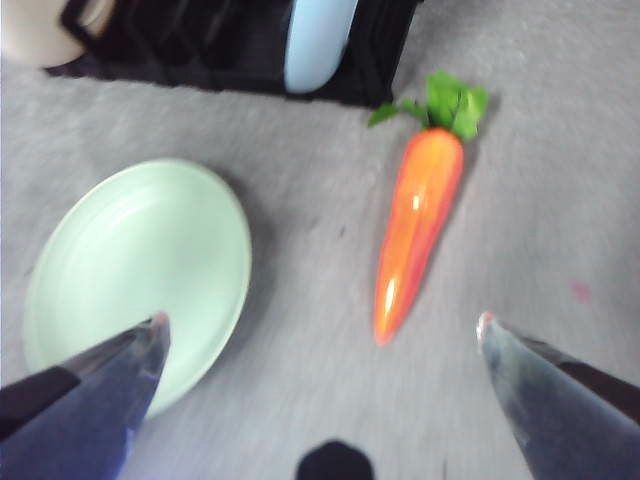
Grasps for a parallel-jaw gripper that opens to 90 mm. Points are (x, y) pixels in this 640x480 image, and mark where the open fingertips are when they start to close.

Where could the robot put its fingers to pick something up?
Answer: [[375, 233], [452, 250]]

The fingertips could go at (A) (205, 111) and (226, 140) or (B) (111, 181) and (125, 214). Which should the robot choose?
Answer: B

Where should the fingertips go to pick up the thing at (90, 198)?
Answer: [[131, 215], [155, 156]]

